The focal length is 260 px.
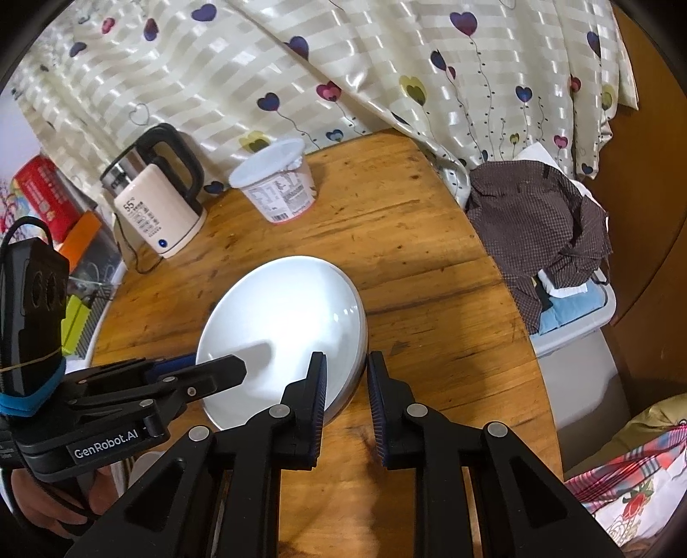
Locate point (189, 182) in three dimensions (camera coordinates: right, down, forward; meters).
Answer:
(-0.325, -0.230, 0.455)

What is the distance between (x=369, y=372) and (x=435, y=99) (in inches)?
21.16

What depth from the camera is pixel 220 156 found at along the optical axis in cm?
46.8

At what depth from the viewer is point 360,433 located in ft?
0.58

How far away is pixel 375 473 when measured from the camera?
154 millimetres

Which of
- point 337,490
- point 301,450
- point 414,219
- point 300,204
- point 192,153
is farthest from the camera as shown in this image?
point 192,153

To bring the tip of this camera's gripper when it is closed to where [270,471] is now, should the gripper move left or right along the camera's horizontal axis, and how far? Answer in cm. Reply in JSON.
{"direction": "left", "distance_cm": 2.0}

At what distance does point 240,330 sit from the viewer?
6.87 inches

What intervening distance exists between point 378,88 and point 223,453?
51.2 centimetres

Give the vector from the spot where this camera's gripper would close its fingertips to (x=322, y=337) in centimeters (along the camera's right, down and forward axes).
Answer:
(-1.4, -0.8, 3.5)

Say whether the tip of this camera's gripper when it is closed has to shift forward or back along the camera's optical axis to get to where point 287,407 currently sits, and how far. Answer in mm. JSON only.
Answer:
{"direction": "back", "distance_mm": 50}

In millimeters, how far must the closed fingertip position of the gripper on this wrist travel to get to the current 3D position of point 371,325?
101

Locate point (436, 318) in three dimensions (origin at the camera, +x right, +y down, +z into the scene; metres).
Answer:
(0.078, 0.023, 0.208)

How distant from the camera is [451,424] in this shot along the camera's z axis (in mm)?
71

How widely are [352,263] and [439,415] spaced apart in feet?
0.70

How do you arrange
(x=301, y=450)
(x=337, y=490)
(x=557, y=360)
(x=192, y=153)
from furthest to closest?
(x=557, y=360)
(x=192, y=153)
(x=337, y=490)
(x=301, y=450)

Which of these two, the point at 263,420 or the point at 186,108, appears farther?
the point at 186,108

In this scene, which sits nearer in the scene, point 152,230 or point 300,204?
point 300,204

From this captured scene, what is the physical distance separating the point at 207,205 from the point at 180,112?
238 mm

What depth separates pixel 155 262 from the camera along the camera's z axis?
485mm

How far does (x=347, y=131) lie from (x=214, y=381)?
1.810 ft

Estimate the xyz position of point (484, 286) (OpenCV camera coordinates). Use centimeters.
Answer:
(12.4, -0.5, 20.9)

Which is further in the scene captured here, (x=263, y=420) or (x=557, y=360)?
(x=557, y=360)

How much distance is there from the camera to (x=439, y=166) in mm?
484

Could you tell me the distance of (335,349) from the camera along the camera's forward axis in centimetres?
15.2

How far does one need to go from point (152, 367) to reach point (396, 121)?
47.9 centimetres

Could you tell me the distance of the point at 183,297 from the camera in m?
0.35
